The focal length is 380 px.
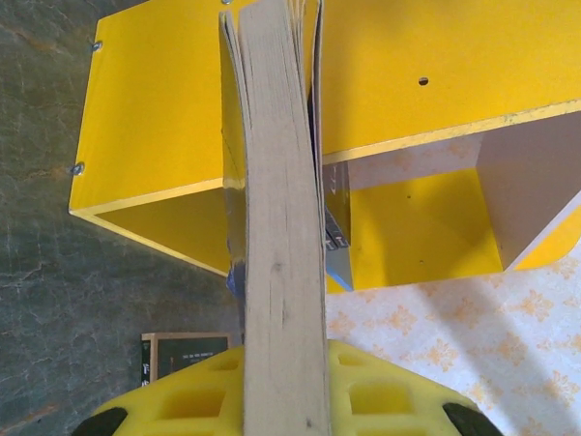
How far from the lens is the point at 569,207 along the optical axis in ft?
1.167

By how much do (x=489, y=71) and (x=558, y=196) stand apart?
0.700 ft

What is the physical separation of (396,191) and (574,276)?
1.178 ft

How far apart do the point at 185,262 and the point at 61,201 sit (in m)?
0.172

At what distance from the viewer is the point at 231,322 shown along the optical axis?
524 mm

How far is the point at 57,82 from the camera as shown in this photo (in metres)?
0.303

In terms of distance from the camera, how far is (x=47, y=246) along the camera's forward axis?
27.0 centimetres

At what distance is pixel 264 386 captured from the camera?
2.29 inches

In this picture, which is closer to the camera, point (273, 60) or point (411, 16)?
point (273, 60)

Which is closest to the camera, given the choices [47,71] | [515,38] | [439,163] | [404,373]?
[404,373]

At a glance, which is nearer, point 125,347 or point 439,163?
point 125,347

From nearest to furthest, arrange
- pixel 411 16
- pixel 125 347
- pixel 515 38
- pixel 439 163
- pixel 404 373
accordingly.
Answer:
pixel 404 373 < pixel 515 38 < pixel 411 16 < pixel 125 347 < pixel 439 163

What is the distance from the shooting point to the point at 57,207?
283 millimetres

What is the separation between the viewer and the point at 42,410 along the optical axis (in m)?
0.244

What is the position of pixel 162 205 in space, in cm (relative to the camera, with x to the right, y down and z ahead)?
(-13.3, -1.3, 39.5)

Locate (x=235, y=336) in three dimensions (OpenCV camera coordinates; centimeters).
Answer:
(-7.6, 16.5, 52.5)

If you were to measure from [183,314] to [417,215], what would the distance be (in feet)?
1.547

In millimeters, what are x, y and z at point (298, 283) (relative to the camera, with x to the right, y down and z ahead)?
(1, 11, 63)

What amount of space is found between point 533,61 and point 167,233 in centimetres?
33.7

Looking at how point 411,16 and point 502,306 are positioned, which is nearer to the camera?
point 411,16

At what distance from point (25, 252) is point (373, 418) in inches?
10.71

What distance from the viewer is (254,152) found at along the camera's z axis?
71 millimetres

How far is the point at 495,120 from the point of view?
0.702 feet
